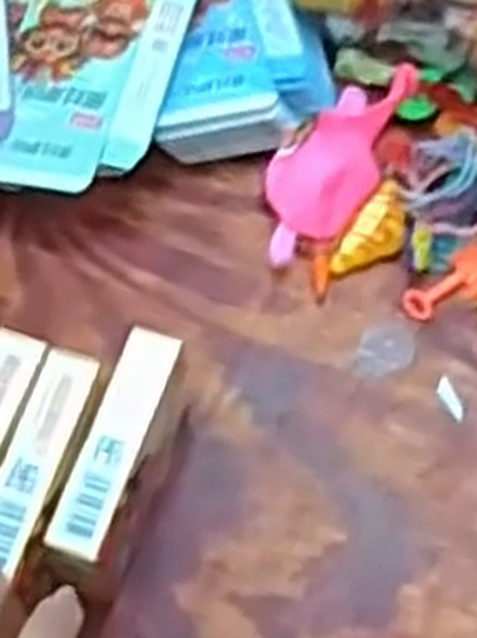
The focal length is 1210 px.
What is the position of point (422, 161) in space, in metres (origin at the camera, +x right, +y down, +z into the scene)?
(0.092, -0.079, 0.597)

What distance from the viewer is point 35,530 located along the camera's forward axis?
45.7 cm

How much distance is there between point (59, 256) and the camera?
0.58 meters

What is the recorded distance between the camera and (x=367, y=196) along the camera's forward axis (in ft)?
1.90

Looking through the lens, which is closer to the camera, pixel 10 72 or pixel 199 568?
pixel 199 568

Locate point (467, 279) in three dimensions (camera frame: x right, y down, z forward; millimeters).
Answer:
(108, -19, 568)

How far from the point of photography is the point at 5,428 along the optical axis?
18.68 inches

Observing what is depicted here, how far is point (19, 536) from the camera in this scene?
454 mm

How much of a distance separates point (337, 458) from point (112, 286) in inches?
5.29

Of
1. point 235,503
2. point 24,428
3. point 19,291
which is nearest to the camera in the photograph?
point 24,428

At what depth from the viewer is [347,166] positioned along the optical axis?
0.57 m

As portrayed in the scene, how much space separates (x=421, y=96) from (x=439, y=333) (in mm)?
130

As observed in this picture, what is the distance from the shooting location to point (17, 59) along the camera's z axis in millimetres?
585

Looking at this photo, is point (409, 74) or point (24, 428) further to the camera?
point (409, 74)

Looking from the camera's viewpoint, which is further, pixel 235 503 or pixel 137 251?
pixel 137 251

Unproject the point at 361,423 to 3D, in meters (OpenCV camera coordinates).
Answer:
(0.054, 0.046, 0.542)

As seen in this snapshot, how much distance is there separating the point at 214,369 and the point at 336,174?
10.8 cm

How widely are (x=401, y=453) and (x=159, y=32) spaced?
231 mm

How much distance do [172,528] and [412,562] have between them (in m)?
0.10

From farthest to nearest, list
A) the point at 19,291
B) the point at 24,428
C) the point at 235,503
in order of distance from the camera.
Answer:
the point at 19,291, the point at 235,503, the point at 24,428

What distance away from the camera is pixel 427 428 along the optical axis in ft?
1.78

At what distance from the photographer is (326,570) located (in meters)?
0.51

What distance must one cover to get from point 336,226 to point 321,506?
0.13 metres
